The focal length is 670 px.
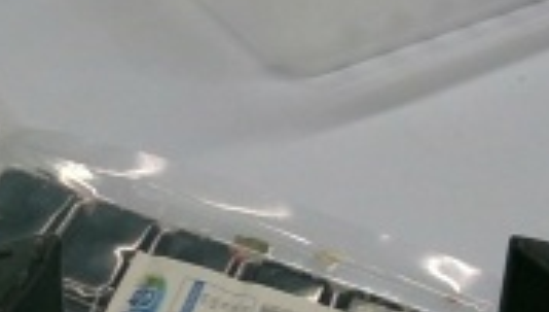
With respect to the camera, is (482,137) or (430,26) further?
(430,26)

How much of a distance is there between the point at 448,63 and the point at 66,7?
17.1cm

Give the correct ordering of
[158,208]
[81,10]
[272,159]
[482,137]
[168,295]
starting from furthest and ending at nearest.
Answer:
1. [81,10]
2. [482,137]
3. [272,159]
4. [158,208]
5. [168,295]

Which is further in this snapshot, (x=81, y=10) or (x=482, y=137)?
(x=81, y=10)

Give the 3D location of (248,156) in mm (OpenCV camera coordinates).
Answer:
(-10, 0, 245)

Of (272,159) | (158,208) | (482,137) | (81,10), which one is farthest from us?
(81,10)

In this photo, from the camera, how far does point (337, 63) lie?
0.947 feet

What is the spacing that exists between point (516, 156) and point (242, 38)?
4.77 inches

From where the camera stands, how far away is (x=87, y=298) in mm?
172

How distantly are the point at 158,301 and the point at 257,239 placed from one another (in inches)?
2.03

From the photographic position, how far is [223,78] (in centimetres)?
27.8

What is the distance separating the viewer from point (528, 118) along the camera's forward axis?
28.1cm

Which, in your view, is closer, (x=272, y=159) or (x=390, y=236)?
(x=390, y=236)

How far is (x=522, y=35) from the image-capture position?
330 mm

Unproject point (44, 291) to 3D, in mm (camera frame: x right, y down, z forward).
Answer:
(-32, 19, 90)

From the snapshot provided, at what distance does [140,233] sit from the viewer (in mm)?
199

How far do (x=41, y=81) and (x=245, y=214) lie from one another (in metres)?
0.104

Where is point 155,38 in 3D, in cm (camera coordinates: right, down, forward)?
(-5.2, -5.0, 29.5)

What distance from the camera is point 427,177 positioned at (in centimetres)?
24.8

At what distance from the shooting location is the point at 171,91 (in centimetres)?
26.9

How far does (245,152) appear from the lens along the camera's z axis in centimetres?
24.6

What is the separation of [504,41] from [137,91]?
0.170 m

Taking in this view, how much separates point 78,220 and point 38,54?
113 mm
